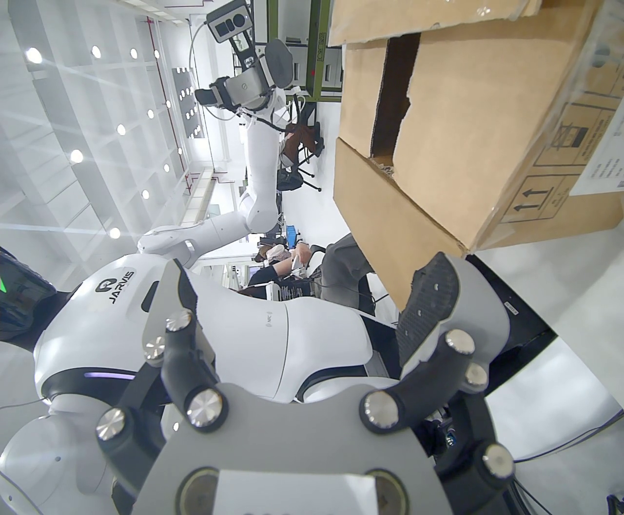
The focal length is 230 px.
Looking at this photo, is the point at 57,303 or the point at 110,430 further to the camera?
the point at 57,303

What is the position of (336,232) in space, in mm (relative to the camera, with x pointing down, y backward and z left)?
(-172, -2834, -327)

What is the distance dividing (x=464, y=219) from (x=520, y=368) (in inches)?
22.17

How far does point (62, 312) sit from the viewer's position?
360 mm

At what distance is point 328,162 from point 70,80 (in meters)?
4.60

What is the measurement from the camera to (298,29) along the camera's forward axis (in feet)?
4.57

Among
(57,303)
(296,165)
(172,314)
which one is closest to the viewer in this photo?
(172,314)

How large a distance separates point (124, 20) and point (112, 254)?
4.87m

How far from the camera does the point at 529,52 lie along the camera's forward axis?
0.312 ft

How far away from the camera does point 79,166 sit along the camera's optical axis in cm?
386.1

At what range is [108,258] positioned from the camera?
4354mm

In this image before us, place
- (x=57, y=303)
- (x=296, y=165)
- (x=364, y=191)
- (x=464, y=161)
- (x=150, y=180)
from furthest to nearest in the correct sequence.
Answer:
(x=150, y=180)
(x=296, y=165)
(x=57, y=303)
(x=364, y=191)
(x=464, y=161)

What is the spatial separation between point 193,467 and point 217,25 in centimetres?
49.3

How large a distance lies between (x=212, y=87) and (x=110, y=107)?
5919 millimetres

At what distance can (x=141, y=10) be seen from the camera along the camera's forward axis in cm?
461.6

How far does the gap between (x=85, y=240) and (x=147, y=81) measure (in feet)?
12.68

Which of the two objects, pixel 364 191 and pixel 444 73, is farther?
pixel 364 191

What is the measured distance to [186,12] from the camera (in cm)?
490.6

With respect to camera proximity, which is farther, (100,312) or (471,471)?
(100,312)

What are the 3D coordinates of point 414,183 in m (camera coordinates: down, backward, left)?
(-0.052, -0.189, -0.086)

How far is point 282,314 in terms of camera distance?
512 mm

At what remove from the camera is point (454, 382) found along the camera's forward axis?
0.06 meters

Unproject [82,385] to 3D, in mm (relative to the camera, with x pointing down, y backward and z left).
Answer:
(205, -313, 336)
